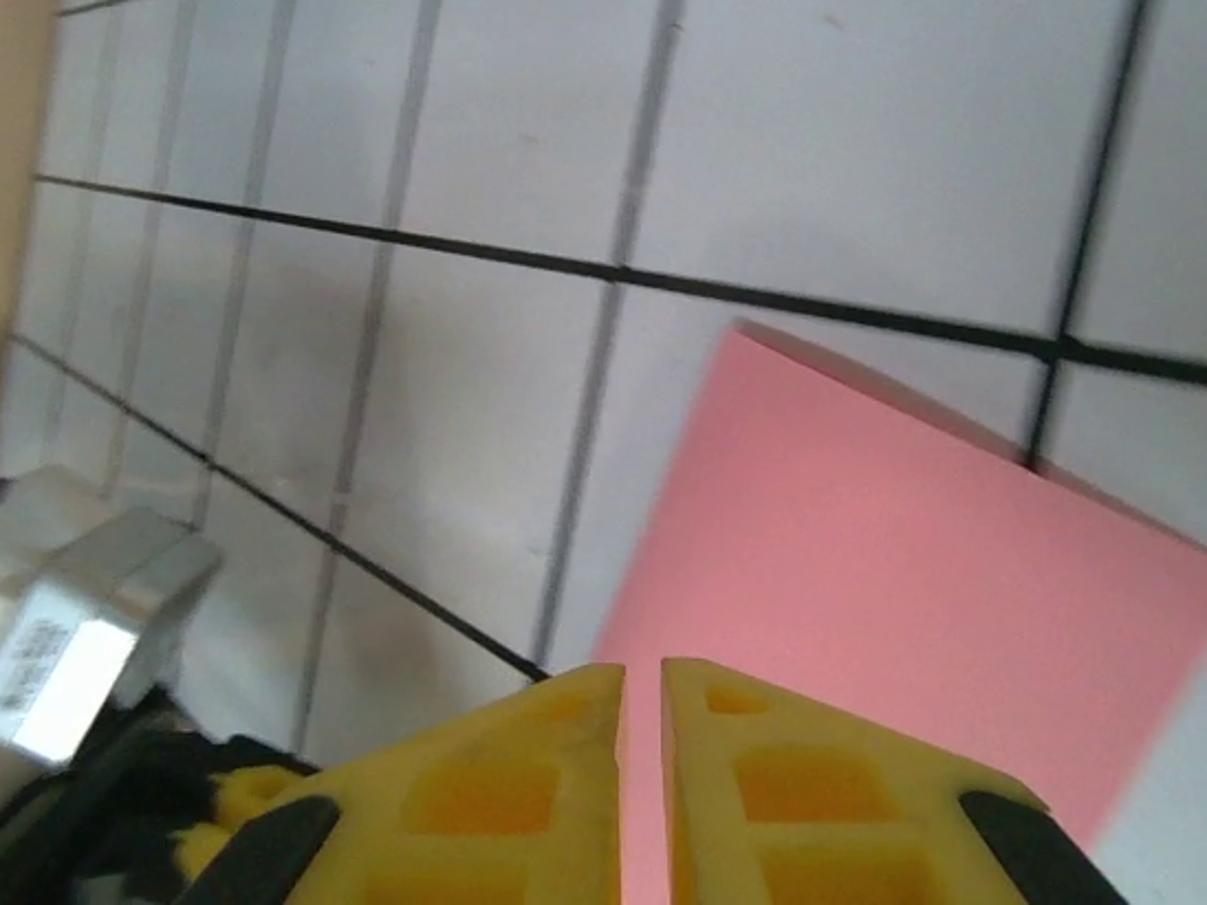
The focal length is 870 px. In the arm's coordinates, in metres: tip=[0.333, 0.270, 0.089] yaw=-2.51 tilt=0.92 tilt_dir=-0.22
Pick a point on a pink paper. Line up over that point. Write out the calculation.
Pink paper: at (840, 551)
Spot straight below the gripper: (935, 638)
Offset right in the image ≈ -0.017 m
Offset up in the image ≈ 0.015 m
Image right, in the arm's axes = (cos(yaw), sin(yaw)) = (cos(-2.51), sin(-2.51)) = (-0.807, -0.590)
Image up, in the arm's axes = (-sin(yaw), cos(yaw)) = (0.590, -0.807)
Move = offset right × image right + offset up × image up = -0.017 × (-0.807, -0.590) + 0.015 × (0.590, -0.807) = (0.023, -0.002) m
New position = tip + move = (0.333, 0.270) + (0.023, -0.002) = (0.356, 0.268) m
Length of the move = √(0.023² + (-0.002)²) = 0.023 m
Lined up before moving (within 0.02 m)? 0.023 ≥ 0.02, so no
